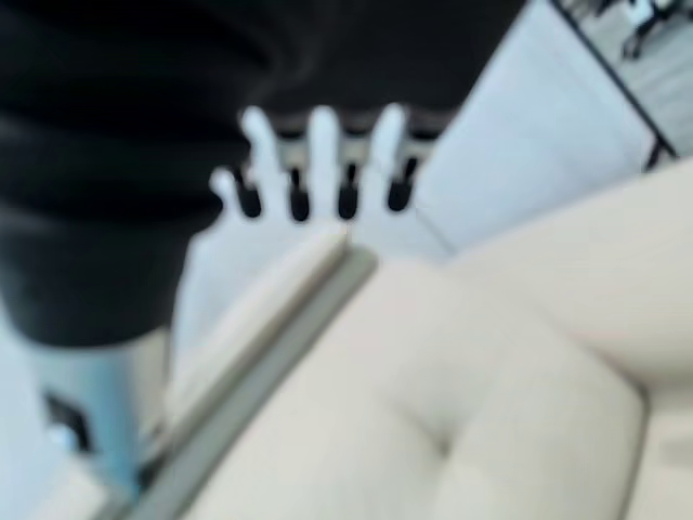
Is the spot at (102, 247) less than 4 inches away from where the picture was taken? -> yes
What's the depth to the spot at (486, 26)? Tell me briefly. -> Approximately 2.5 inches.
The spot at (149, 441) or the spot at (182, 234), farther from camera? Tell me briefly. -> The spot at (149, 441) is the farther one.
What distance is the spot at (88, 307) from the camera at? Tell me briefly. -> Somewhere near 3.5 inches.
